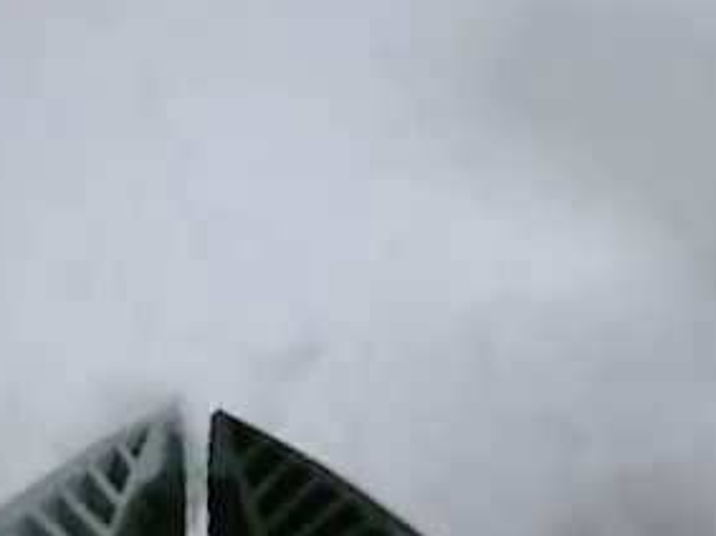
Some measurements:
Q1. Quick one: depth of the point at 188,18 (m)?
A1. 0.332 m or so.

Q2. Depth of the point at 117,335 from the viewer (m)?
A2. That's 0.261 m.

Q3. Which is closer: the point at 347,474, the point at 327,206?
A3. The point at 347,474 is closer to the camera.

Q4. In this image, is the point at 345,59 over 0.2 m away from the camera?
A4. Yes

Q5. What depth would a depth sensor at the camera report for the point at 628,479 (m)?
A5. Approximately 0.239 m.

